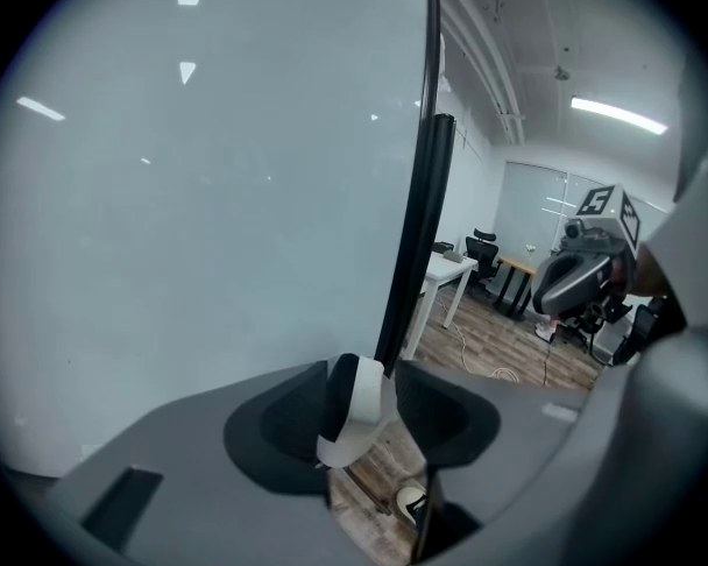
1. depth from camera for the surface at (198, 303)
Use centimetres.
6.7 cm.
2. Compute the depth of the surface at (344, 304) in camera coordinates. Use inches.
5.2 in.
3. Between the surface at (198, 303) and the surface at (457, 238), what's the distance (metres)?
2.727 m.
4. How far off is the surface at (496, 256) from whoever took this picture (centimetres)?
240.9 cm.
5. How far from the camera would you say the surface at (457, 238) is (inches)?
87.8 in.
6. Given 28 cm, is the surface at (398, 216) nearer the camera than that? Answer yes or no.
Yes.
